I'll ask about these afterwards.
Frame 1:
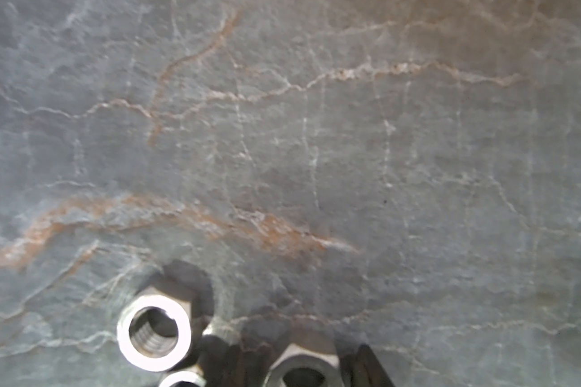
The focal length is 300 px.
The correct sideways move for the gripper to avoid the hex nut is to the right.
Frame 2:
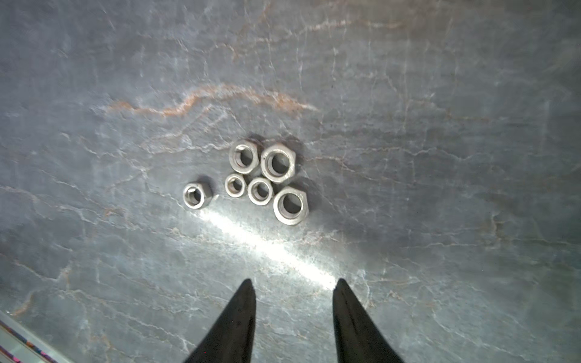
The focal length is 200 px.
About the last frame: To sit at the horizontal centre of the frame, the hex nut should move right.
